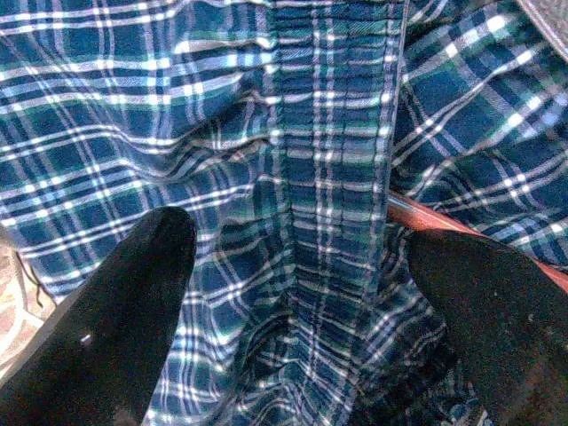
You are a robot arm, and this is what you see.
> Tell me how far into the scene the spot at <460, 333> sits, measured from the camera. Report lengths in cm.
Around 7.6cm.
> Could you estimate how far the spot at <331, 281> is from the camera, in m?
0.118m or so.
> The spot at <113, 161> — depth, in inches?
Roughly 5.2in.
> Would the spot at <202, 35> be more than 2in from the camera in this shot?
Yes
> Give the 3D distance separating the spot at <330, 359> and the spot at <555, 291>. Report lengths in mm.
~79mm
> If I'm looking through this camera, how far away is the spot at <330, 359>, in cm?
About 12.5cm from the camera.
